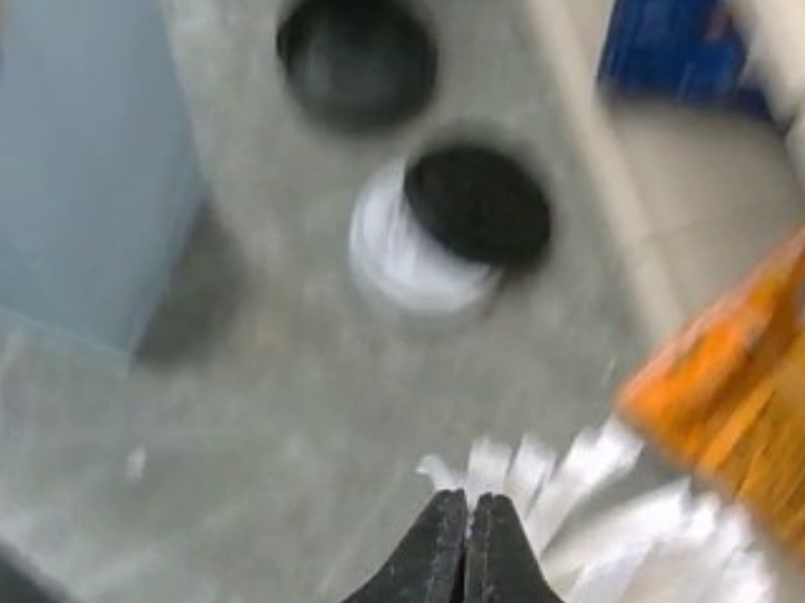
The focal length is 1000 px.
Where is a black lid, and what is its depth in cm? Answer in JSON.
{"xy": [357, 56], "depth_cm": 56.7}
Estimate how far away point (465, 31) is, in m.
0.59
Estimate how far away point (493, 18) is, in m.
0.60
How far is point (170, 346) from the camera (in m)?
0.53
